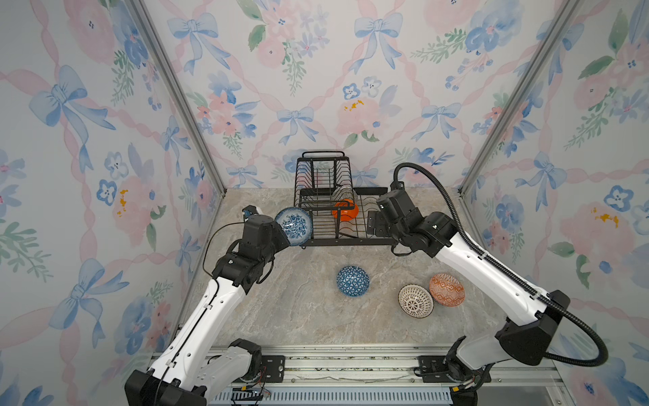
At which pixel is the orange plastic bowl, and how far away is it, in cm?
(346, 215), 109.0 cm
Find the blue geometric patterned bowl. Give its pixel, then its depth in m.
(353, 281), 0.922 m
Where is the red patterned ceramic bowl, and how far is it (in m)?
(446, 290), 0.902 m
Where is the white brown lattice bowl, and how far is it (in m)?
(416, 301), 0.872 m
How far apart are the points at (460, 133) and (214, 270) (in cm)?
102.9
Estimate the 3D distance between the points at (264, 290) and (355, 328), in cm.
34.8
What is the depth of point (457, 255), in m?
0.465
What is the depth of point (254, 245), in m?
0.551
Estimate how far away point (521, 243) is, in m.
0.894
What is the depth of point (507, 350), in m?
0.471
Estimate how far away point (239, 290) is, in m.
0.491
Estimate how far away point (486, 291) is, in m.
0.463
